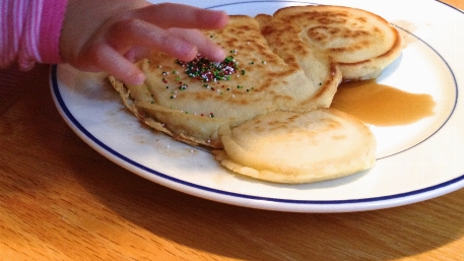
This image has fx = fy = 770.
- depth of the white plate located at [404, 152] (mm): 393
